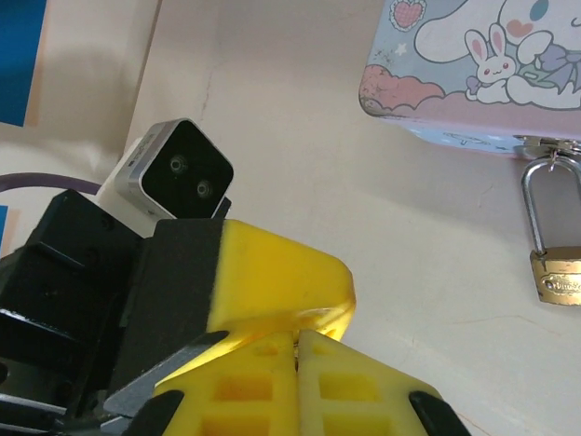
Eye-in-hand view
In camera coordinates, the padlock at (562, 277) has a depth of 17 cm.
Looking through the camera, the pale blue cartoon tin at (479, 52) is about 15 cm away.
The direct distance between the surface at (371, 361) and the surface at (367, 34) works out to 27 cm.
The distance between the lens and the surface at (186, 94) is 46 cm.
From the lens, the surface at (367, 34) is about 28 cm away.
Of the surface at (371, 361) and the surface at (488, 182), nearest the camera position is the surface at (371, 361).
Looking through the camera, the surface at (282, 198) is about 33 cm away.
